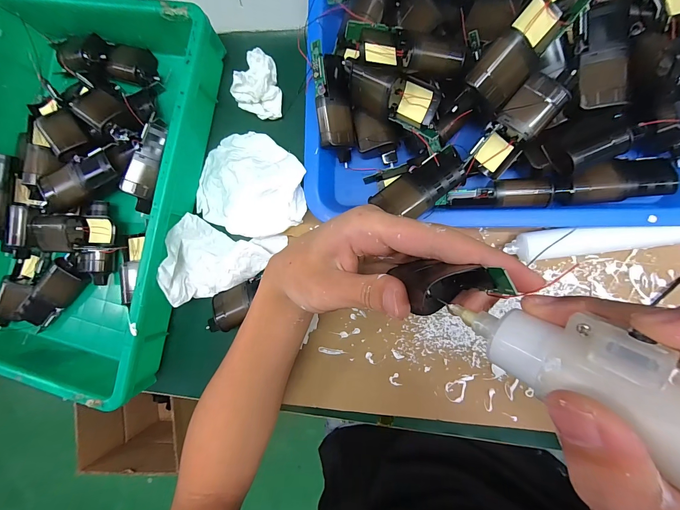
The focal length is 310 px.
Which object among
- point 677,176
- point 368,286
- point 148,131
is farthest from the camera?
point 148,131

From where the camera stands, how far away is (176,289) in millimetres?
303

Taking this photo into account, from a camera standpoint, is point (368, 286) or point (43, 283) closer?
point (368, 286)

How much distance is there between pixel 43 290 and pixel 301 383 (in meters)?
0.30

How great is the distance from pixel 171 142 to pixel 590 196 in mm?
356

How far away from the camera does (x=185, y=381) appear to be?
34.9cm

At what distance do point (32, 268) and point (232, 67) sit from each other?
12.86 inches

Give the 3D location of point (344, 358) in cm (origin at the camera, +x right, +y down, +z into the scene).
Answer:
(0.4, 10.3, 30.4)

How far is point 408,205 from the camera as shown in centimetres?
24.6

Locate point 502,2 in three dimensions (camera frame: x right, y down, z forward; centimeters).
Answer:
(13.0, -20.2, 24.6)

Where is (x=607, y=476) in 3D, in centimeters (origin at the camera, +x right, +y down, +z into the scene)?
(7.1, 5.9, 8.2)

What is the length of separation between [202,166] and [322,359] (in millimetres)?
239

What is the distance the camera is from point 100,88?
0.32m

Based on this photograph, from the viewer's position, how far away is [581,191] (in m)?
0.25

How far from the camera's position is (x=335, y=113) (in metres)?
0.27

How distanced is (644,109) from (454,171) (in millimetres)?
152

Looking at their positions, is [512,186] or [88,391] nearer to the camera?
[512,186]

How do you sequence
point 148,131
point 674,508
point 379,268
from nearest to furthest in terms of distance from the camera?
point 674,508, point 379,268, point 148,131

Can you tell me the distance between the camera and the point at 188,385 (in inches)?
13.80

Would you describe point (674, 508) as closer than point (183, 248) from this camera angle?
Yes

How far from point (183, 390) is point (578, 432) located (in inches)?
14.69

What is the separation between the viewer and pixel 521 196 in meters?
0.25

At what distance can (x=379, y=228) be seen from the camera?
0.16 meters
